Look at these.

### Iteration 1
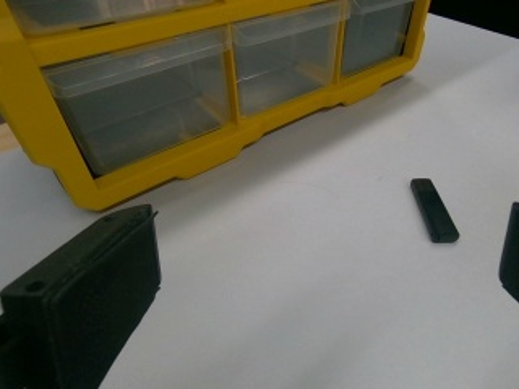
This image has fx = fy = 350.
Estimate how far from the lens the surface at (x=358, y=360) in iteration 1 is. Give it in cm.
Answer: 17.9 centimeters.

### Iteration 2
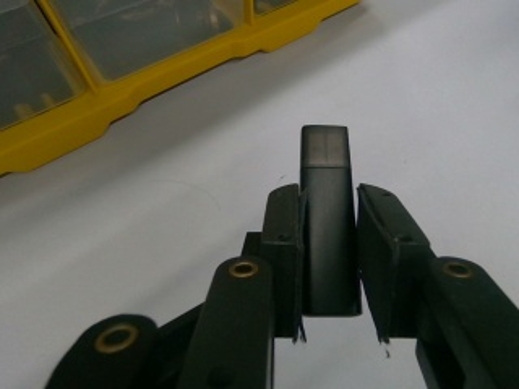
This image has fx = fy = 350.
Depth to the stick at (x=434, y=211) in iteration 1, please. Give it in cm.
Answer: 24.3 centimeters.
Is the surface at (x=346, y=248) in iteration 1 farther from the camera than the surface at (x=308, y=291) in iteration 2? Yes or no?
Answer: Yes.
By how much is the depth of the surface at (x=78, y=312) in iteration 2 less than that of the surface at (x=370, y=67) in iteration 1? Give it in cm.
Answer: 18.8 centimeters.
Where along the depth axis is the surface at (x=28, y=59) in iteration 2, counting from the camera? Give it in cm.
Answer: 19.7 centimeters.
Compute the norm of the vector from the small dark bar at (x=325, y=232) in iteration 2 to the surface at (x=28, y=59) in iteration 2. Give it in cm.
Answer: 19.4 centimeters.
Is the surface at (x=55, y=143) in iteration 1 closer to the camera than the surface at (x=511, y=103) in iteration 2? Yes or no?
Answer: Yes.
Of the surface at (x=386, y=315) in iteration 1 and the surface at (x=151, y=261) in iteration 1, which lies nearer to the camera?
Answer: The surface at (x=151, y=261) in iteration 1.
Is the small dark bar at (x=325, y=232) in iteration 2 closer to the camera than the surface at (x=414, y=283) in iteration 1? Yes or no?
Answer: Yes.
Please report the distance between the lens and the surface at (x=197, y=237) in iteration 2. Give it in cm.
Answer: 21.1 centimeters.
